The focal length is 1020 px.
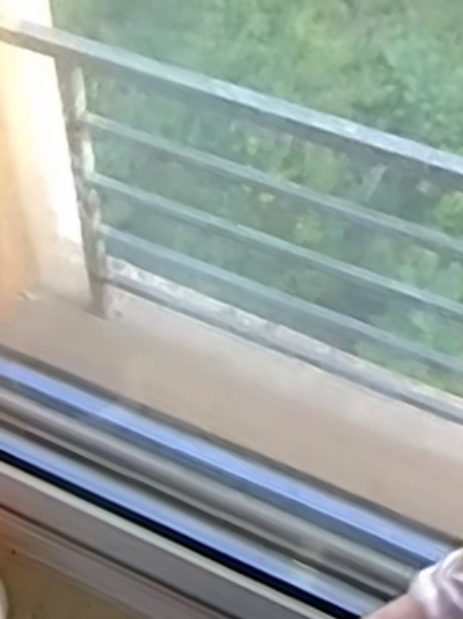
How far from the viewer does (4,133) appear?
1.63 m

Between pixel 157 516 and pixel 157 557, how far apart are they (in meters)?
0.03

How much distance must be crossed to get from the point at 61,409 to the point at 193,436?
9.4 cm

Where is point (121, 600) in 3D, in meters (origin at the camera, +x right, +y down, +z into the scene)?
(-0.071, 0.190, 0.649)

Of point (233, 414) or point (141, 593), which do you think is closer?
point (141, 593)

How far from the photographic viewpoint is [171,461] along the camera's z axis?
2.207 ft

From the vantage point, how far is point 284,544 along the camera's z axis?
643 mm

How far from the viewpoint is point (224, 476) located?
26.12 inches

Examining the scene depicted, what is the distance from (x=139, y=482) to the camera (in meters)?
0.68

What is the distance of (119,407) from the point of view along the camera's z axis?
2.259ft

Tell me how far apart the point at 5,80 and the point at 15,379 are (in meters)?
0.99

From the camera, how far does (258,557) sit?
2.124 feet

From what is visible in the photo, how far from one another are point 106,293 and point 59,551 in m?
1.39

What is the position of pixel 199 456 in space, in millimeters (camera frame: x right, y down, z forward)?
(-21, 97, 669)

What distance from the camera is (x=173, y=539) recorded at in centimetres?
67.1

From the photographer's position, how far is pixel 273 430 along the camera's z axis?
758 millimetres

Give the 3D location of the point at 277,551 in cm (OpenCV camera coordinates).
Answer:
(3.0, 15.4, 64.4)

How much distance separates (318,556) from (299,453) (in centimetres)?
12.2

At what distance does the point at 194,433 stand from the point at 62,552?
12.1 centimetres
